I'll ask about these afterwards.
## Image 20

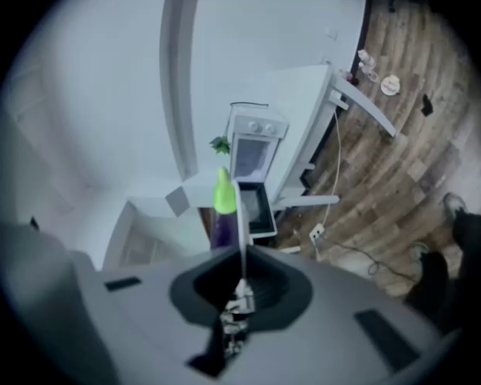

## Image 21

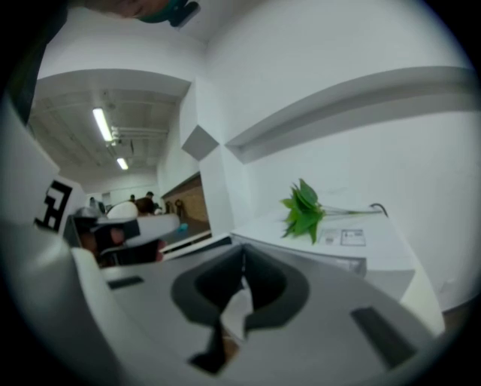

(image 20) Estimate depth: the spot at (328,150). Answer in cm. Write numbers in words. ninety-three centimetres
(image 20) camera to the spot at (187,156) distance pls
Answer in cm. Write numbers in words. one hundred five centimetres
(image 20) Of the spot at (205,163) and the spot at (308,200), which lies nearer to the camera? the spot at (308,200)
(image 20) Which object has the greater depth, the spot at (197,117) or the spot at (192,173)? the spot at (192,173)
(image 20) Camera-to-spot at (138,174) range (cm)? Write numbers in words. ninety-four centimetres
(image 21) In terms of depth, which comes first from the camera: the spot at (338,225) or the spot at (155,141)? the spot at (338,225)
